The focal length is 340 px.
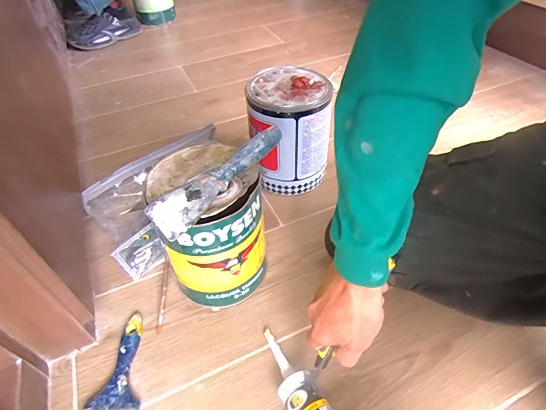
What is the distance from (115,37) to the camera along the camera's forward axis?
1319mm

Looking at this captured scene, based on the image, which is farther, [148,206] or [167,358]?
[167,358]

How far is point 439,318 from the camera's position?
0.533 meters

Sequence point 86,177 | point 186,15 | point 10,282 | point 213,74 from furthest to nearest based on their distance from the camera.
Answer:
point 186,15
point 213,74
point 86,177
point 10,282

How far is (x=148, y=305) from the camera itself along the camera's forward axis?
0.570 m

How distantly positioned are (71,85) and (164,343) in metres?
0.962

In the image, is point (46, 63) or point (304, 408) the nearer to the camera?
point (304, 408)

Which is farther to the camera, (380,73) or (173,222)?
(173,222)

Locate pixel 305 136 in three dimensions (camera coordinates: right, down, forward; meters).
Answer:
(0.061, -0.126, 0.633)

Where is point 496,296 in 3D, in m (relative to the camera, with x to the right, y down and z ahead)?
(0.325, 0.133, 0.501)

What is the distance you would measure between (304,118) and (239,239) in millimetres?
262

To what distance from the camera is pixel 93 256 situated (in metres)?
0.637

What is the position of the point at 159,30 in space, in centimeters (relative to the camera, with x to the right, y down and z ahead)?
(-47.0, -72.5, 143.5)

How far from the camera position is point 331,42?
126.8cm

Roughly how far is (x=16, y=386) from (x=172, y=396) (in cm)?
18.6

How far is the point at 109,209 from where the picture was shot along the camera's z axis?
706 mm

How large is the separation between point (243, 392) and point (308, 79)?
54.0 centimetres

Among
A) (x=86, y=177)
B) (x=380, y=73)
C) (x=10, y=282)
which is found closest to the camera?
(x=380, y=73)

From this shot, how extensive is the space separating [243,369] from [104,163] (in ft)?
2.011

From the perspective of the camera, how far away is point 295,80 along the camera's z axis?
2.153 feet

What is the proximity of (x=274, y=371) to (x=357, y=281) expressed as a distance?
241mm

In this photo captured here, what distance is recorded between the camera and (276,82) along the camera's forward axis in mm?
655

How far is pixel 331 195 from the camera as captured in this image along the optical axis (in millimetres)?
742
